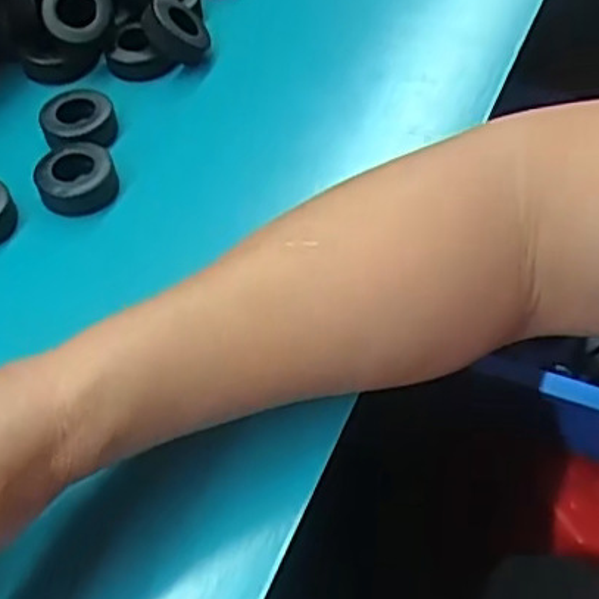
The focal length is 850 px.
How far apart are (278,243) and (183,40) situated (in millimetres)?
225

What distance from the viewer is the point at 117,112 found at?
1.535ft

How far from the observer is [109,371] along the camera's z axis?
26.2 centimetres

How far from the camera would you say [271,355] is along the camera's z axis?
289mm

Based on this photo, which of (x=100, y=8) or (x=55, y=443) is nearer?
(x=55, y=443)

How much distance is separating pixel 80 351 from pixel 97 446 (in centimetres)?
3.1

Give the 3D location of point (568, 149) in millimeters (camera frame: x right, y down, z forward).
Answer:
(95, -53, 301)

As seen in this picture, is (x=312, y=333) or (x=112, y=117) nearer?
(x=312, y=333)

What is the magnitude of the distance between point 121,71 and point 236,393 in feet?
0.887

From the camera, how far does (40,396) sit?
252 mm

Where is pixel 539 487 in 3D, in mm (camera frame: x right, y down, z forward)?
(172, 135, 613)

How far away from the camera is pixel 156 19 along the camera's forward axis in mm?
482

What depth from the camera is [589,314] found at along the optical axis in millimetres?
324

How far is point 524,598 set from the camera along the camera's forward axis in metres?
0.472

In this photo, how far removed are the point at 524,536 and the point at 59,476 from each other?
1.492 feet

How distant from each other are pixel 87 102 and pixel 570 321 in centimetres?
27.7

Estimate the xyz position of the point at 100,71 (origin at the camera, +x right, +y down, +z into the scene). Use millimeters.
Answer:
(-116, -133, 490)

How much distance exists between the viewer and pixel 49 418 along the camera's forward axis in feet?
0.815

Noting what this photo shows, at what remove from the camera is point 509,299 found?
320mm

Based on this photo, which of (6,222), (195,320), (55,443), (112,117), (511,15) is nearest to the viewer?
(55,443)

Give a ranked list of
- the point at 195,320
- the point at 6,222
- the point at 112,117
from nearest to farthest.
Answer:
the point at 195,320 < the point at 6,222 < the point at 112,117

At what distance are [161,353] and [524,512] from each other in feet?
1.399
